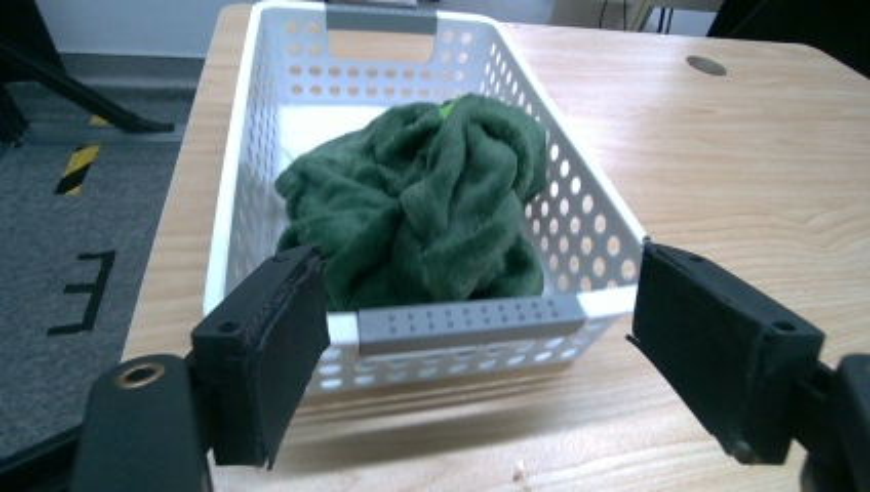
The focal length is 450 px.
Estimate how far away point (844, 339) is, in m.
0.269
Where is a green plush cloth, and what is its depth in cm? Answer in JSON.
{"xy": [409, 193], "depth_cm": 18.9}
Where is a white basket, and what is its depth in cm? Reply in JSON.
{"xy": [312, 95], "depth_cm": 34.1}
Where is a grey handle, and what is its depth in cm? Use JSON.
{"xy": [429, 326], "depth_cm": 14.7}
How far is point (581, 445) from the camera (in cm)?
20.4
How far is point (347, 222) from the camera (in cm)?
21.5
